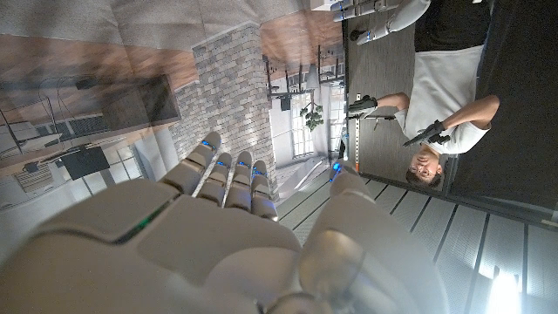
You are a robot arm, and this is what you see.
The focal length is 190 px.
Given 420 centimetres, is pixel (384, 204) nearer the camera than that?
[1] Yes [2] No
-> 1
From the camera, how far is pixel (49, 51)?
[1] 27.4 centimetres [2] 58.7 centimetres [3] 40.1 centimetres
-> 3
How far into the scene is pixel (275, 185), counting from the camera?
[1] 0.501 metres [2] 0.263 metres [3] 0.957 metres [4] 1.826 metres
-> 3
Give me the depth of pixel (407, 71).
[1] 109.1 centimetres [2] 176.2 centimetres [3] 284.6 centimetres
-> 2
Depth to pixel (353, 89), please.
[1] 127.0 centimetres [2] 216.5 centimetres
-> 2
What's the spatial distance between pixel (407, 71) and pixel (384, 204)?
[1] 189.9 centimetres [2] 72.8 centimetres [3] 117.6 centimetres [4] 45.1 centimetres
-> 3
